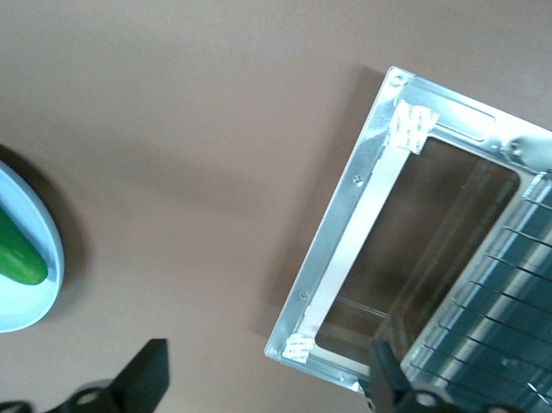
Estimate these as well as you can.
State the lateral offset of the plate @ (25, 305) with respect to the gripper tips. Tell me briefly. For the plate @ (25, 305): 29.7 centimeters left.
Along the approach axis only, how far from the fingertips to the plate @ (25, 305)? Tell me briefly. Around 22.9 centimeters to go.
